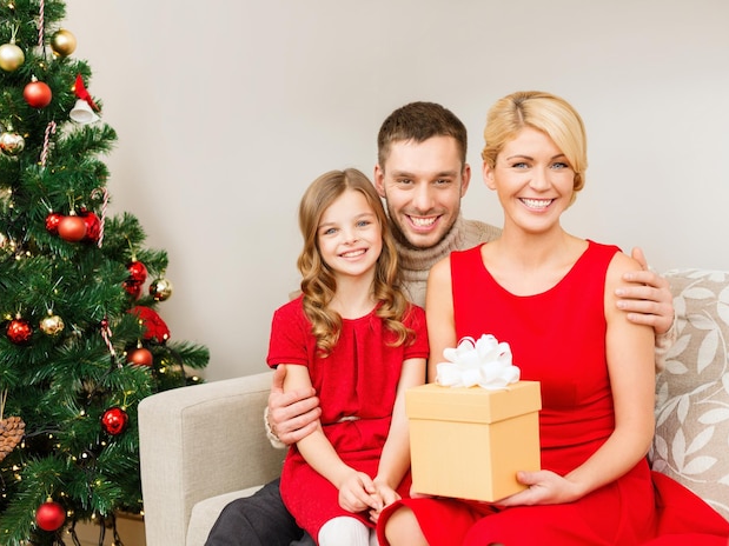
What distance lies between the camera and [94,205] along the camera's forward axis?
2973 millimetres

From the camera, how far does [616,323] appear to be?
1.80 m

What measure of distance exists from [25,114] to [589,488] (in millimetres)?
2111

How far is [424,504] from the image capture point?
1.64m

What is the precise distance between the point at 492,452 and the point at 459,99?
1.70m

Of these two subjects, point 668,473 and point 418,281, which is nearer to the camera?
point 668,473

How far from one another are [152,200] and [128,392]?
3.82ft

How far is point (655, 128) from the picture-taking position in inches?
101

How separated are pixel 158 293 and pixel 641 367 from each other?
191cm

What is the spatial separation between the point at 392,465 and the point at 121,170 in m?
2.25

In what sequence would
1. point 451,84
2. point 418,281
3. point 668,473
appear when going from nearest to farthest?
point 668,473 < point 418,281 < point 451,84

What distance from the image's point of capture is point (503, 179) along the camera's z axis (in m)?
1.84

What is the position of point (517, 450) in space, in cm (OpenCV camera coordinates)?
(27, 31, 156)

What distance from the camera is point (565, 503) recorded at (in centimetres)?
164

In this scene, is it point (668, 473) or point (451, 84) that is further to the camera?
point (451, 84)

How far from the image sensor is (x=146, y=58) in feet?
12.0

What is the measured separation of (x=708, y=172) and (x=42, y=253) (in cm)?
210

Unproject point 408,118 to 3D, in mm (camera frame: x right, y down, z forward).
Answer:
(113, -400, 2277)

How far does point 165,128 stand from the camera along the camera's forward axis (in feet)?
12.0

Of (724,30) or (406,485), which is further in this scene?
(724,30)

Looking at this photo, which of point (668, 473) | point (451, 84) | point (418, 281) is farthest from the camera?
point (451, 84)

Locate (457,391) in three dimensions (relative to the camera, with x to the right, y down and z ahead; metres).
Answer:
(0.16, 0.21, 1.54)

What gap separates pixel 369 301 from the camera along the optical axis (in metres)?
2.14
